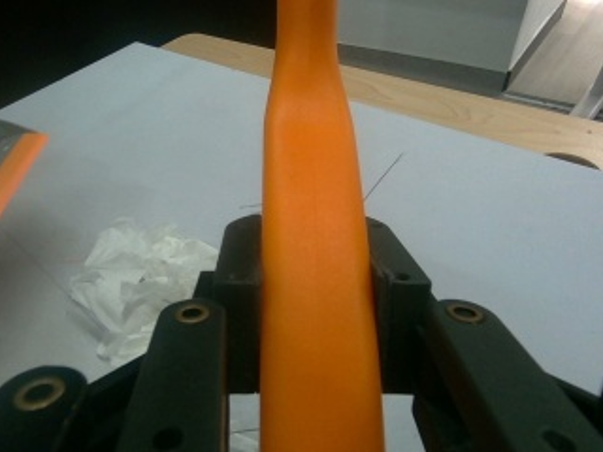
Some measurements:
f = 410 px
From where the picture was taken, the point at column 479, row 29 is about 1534 millimeters away.
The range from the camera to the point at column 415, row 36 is 1676 millimeters.
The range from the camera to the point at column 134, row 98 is 442 millimeters.
